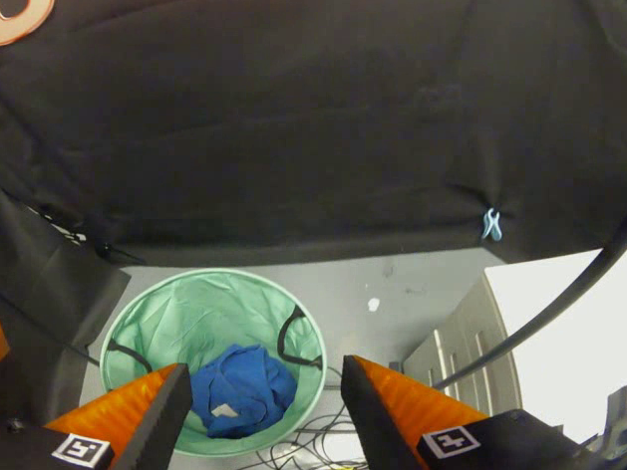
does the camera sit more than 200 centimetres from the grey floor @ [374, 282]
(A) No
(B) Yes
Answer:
A
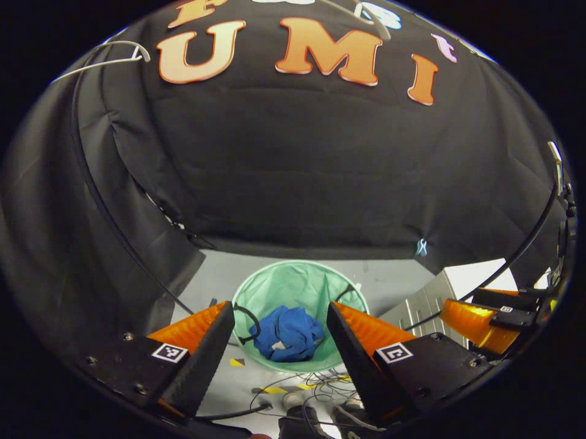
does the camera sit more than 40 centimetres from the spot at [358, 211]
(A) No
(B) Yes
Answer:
B
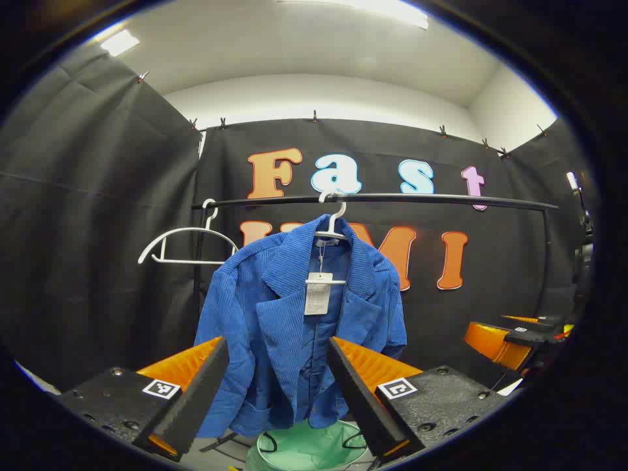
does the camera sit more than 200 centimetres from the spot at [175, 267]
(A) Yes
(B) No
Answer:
B
